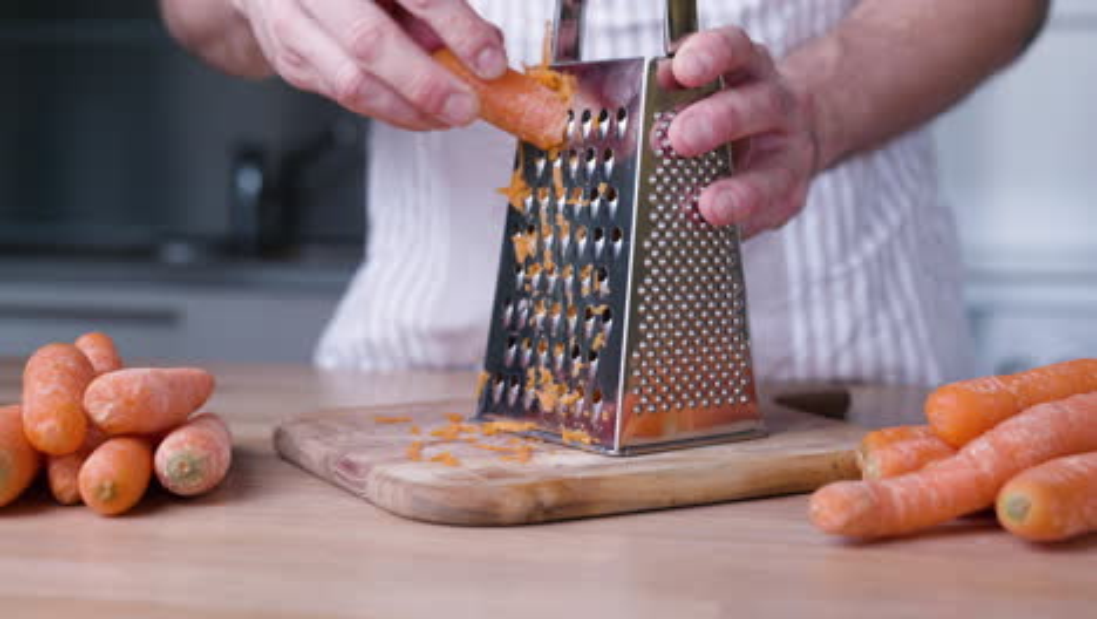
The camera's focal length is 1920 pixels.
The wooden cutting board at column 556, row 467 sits 107.2 cm from the camera.
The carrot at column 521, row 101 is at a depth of 116.2 cm.
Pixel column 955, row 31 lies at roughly 148.2 cm from the camera.
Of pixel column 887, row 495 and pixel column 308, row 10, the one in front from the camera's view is pixel column 887, row 495.
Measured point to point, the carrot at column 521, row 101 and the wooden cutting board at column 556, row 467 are 23.3 cm apart.
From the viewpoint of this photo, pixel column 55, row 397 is 104.4 cm away.
